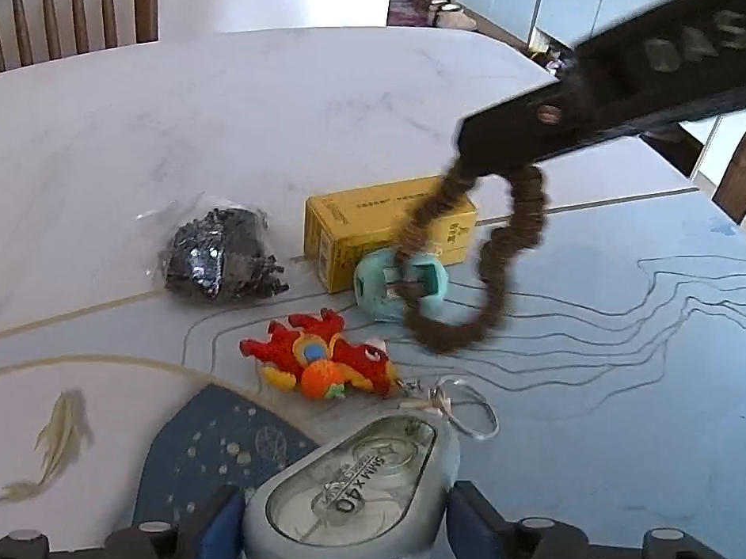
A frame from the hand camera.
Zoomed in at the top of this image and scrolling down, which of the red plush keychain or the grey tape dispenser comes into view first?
the red plush keychain
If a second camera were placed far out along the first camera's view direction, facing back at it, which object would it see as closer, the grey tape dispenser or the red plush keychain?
the red plush keychain
